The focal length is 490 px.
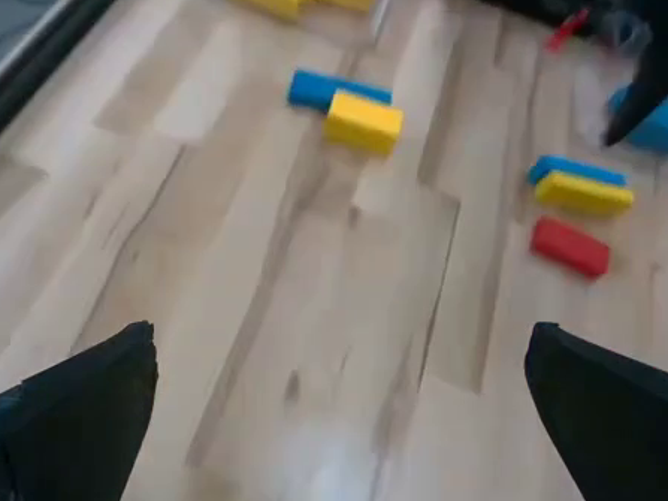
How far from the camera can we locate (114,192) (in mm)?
355

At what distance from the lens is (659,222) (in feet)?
1.52

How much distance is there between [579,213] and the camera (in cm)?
44.6

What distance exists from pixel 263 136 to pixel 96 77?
0.497ft

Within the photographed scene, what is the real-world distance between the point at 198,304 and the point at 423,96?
29.3 centimetres

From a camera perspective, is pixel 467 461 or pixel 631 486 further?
pixel 467 461

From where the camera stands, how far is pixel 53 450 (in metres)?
0.06

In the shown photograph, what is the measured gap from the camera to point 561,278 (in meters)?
0.41

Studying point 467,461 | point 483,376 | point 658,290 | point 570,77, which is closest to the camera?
point 467,461

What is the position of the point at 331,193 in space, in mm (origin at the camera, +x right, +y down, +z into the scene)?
(-3, -46, 397)

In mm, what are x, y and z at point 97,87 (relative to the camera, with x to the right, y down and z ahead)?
(-199, -137, 395)

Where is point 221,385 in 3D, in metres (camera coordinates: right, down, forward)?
(-0.074, 0.088, 0.311)

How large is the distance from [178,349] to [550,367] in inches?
10.40

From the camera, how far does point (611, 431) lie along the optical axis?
83 mm

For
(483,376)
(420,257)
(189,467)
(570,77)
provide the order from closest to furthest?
(189,467) → (483,376) → (420,257) → (570,77)

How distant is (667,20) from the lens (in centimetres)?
24.6

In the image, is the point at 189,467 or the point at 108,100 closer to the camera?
the point at 189,467

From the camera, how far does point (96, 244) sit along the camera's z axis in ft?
1.09

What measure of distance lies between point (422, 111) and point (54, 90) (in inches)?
12.65

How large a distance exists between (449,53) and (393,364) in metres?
0.34

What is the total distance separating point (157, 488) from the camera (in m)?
0.28

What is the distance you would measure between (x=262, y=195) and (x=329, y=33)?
20.4 cm
